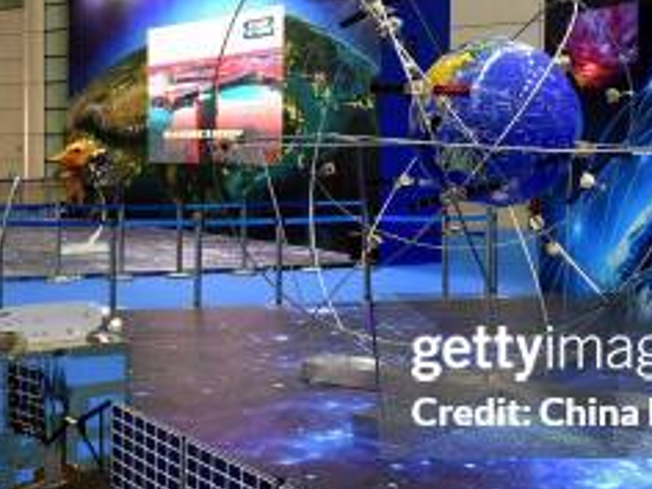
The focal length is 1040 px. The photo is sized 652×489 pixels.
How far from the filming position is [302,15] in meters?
16.7

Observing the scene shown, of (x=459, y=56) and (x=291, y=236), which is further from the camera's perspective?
(x=291, y=236)

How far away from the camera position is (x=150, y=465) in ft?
8.23

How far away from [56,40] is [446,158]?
849 inches

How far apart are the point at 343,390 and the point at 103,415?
4400 millimetres

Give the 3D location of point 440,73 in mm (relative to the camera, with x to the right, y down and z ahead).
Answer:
(570, -866, 5259)

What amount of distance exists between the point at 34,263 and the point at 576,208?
752cm

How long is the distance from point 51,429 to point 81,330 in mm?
323

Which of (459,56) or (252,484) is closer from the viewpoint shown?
(252,484)

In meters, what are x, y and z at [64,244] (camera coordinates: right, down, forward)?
(-4.47, 0.00, 17.43)

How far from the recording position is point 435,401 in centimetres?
588

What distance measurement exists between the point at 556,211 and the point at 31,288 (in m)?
6.00

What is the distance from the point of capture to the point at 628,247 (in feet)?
30.7

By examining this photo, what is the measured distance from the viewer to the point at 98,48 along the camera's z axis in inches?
870

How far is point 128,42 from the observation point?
21264mm

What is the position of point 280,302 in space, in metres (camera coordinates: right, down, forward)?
(-0.47, 0.57, 10.34)

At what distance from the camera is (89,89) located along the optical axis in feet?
72.9

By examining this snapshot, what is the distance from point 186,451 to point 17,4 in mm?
25344

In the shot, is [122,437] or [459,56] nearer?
[122,437]

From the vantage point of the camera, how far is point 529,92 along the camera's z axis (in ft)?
16.3

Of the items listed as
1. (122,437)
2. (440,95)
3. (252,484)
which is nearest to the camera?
(252,484)

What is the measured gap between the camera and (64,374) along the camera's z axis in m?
2.59

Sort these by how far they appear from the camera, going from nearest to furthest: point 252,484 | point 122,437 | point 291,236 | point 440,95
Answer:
point 252,484 → point 122,437 → point 440,95 → point 291,236
